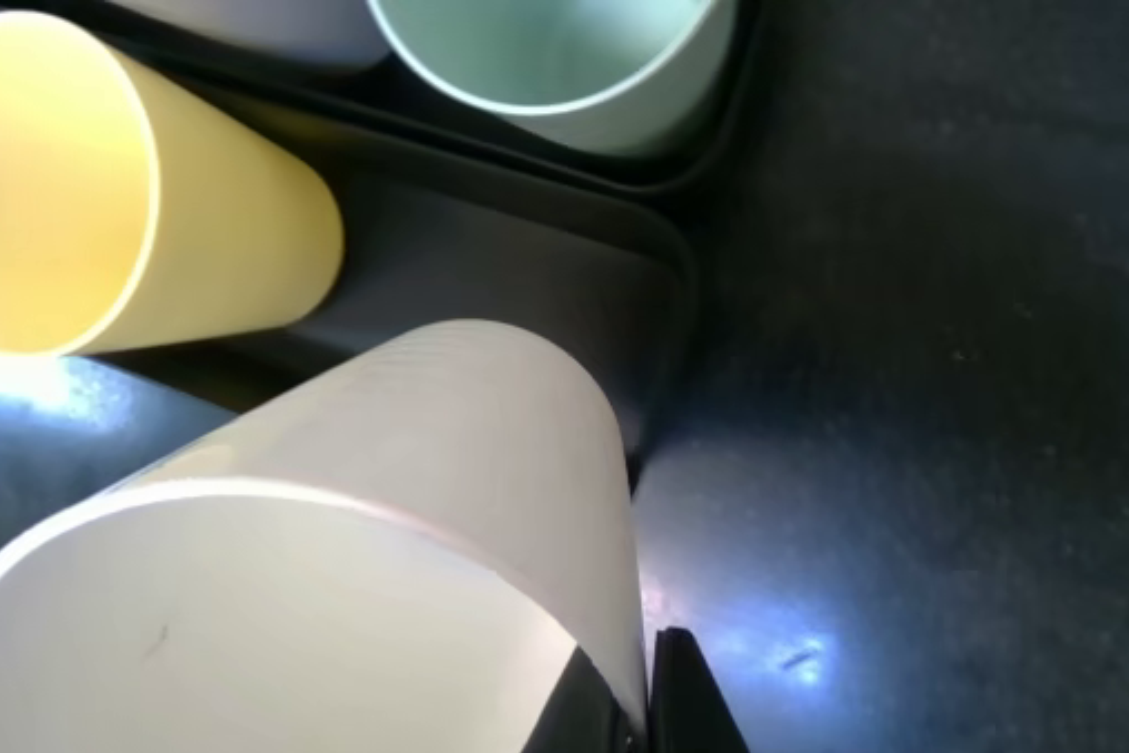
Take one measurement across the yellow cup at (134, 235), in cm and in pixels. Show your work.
Actual span ≈ 6.2 cm
Opposite edges: (134, 63), (134, 346)
Span in the image = 346 − 63 = 283 px
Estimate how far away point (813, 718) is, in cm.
21.9
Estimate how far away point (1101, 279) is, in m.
0.198
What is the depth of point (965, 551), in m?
0.209
